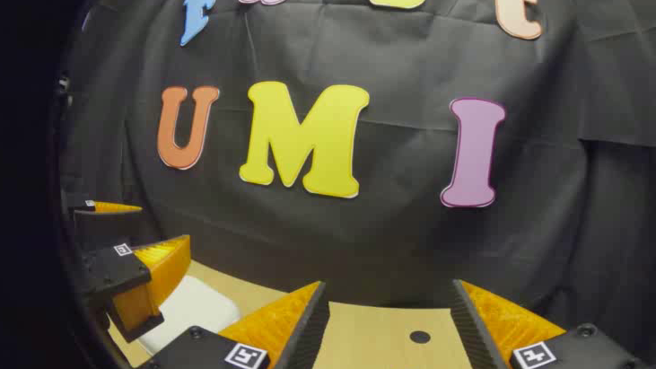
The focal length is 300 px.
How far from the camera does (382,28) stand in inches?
25.97

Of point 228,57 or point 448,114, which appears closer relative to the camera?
point 448,114

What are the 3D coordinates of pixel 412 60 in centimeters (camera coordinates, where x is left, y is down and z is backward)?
(-19.8, -35.4, -65.4)

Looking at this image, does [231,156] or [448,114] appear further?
[231,156]

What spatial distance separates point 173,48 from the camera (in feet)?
2.57

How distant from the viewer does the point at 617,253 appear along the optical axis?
0.49 metres

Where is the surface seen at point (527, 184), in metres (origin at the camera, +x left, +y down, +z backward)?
(-0.530, -0.001, -0.660)

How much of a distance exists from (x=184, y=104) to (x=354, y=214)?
2.048ft

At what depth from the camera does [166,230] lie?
866mm

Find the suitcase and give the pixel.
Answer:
(188, 309)

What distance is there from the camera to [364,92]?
0.68 metres

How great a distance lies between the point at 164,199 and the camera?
0.84 metres

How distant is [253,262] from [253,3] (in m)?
0.89

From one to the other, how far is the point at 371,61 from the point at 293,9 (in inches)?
12.03

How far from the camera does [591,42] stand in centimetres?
56.4

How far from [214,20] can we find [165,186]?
1.998 feet

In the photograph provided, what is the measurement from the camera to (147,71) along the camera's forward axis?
30.58 inches
